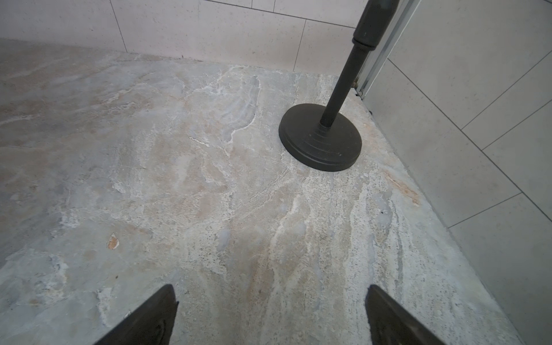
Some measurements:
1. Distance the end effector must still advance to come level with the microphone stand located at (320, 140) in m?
0.177 m.
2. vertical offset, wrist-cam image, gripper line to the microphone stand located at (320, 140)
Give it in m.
Up 0.024 m.
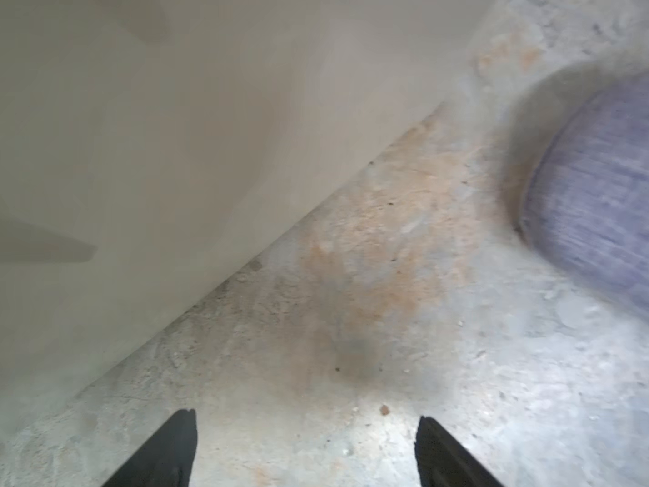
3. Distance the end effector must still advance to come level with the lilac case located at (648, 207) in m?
0.013 m.
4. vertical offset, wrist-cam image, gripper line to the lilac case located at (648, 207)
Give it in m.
Up 0.061 m.
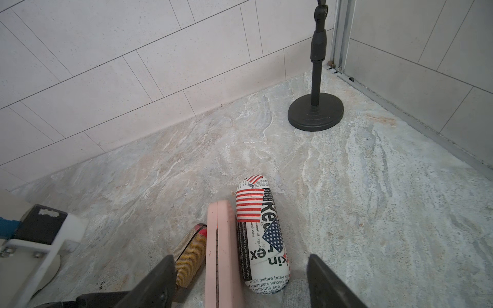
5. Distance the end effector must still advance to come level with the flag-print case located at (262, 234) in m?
0.104 m.
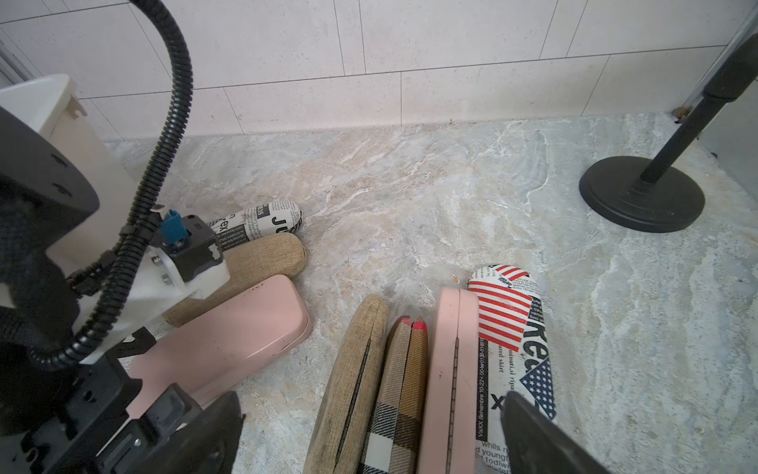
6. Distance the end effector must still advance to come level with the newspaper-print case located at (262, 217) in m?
0.251 m.
